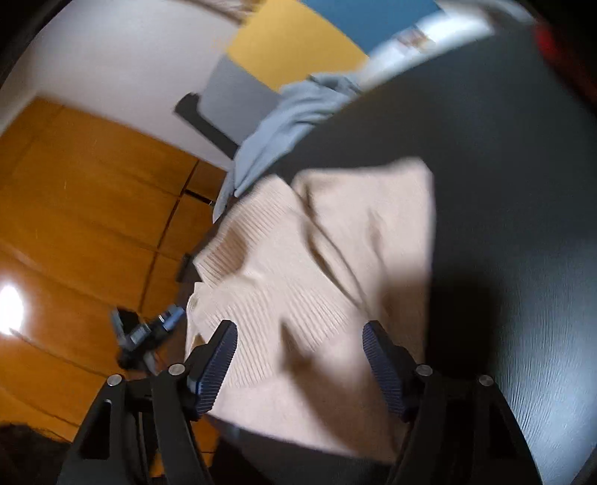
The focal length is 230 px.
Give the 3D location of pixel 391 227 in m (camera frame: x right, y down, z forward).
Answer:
(0.070, -0.026, 0.163)

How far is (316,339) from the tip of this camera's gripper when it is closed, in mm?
47

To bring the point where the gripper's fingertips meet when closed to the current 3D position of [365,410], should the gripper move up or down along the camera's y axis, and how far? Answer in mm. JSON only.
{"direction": "down", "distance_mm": 55}

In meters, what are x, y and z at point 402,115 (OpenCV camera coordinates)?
(0.110, -0.156, 0.189)

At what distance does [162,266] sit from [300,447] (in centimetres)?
131.7

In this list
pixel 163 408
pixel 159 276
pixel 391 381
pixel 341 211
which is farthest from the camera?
pixel 159 276

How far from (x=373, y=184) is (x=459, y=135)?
9.4cm

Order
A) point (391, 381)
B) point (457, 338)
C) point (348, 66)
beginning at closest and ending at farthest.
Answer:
1. point (391, 381)
2. point (457, 338)
3. point (348, 66)

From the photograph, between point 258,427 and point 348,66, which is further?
point 348,66

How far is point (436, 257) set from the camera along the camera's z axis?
125mm

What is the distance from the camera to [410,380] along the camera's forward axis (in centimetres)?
6.6

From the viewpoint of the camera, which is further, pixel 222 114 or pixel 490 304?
pixel 222 114

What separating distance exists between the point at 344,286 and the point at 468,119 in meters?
0.179

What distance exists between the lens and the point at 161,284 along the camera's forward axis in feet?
3.796

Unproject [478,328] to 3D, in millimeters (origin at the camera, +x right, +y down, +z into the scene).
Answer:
(94, 34, 89)

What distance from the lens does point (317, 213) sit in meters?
0.241

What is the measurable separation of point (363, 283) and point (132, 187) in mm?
1545

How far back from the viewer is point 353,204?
204 mm

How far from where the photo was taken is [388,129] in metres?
0.200

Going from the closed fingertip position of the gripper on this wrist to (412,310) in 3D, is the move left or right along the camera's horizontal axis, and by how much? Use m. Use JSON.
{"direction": "right", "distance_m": 0.067}

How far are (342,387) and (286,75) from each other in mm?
956

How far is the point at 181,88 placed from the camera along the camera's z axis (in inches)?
36.87

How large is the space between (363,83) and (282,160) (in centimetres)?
41.0

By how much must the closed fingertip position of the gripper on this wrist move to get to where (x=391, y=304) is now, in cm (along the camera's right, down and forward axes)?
(5.9, -1.0, 0.8)

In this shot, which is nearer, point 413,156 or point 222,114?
point 413,156

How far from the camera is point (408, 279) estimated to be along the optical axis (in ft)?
0.443

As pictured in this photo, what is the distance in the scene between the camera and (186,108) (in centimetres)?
95.8
